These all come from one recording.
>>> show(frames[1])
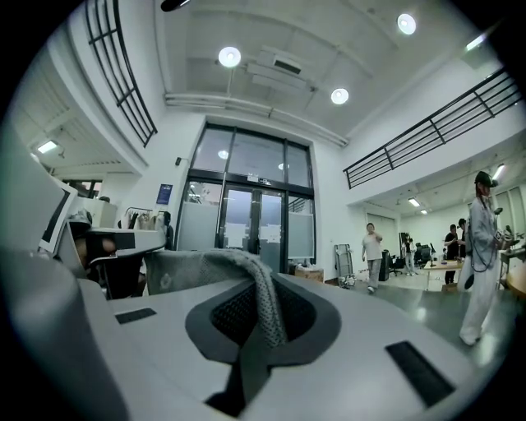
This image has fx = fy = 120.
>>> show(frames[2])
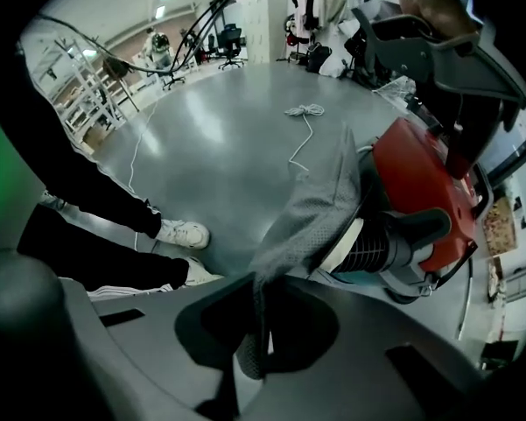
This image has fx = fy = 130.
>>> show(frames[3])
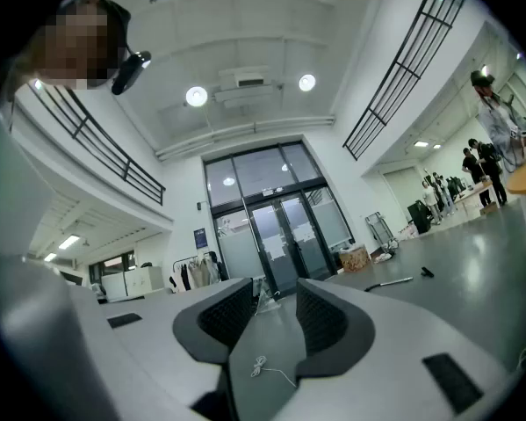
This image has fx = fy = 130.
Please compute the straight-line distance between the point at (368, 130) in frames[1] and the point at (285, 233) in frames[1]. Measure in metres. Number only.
4.41
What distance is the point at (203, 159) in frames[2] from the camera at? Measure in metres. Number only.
0.71
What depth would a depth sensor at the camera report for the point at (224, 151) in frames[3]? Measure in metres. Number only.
4.17
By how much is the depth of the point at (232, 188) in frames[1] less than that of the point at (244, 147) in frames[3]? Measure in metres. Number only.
1.25
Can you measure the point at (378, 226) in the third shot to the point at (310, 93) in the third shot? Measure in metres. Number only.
5.10
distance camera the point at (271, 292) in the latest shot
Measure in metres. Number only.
2.89
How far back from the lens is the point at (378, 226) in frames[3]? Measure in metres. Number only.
3.06
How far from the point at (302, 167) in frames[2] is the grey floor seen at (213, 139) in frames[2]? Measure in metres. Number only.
0.57
